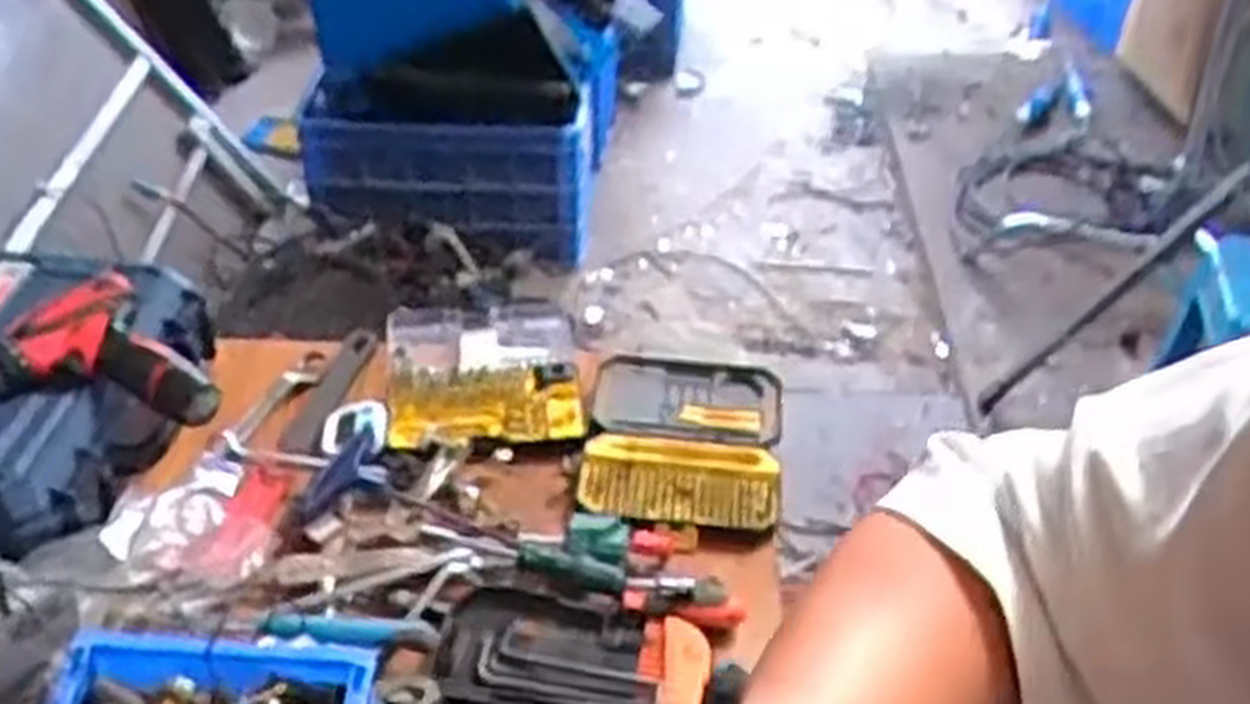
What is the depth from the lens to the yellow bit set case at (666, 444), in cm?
126.5
